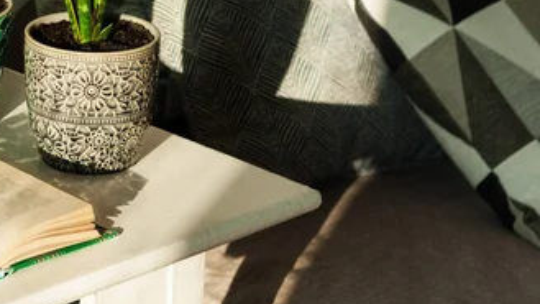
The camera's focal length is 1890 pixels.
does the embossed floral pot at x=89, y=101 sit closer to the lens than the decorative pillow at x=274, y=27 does yes
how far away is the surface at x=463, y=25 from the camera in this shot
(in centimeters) It's 189.4 cm away.
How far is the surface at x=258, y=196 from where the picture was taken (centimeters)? About 161.9 cm.
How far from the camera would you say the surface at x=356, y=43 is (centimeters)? It's 196.0 cm away.
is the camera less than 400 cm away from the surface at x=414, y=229 yes
